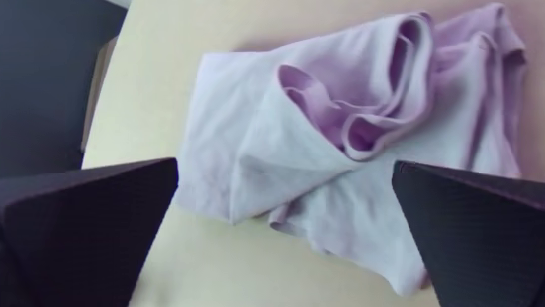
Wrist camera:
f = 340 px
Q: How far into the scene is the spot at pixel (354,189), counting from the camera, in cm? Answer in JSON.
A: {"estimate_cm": 28.2}
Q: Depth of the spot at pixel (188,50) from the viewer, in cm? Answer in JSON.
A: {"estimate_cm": 46.4}
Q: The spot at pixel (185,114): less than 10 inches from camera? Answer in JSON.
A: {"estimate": false}
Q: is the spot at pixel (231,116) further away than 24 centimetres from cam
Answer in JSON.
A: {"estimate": true}
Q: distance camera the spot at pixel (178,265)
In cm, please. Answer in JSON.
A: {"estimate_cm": 42.1}
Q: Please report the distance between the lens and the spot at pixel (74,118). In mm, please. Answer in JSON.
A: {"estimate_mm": 1405}
